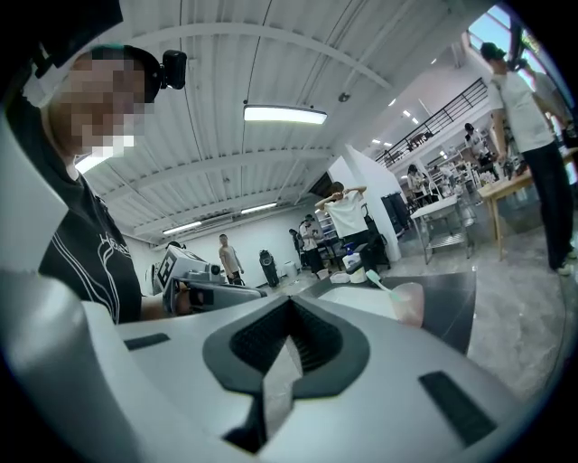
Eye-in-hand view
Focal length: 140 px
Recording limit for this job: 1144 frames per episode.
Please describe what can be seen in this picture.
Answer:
A wide-angle camera looks past a grey and black gripper at a person in a dark shirt on the left, a dark tabletop holding a few containers, and other people standing in a large white room with strip lights.
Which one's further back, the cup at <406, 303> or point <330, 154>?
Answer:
Point <330, 154>.
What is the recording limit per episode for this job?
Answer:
1144 frames
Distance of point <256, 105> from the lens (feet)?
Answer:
About 3.8 feet.
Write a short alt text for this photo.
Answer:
Fisheye view over a pale gripper in a bright white workshop, with several people standing around.
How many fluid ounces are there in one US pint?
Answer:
One US pint is 16 US fluid ounces.
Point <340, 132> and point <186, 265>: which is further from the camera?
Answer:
Point <340, 132>.
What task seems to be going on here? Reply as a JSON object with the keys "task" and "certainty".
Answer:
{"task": "handling a gripper device near a dark table with containers on it", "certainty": "low"}
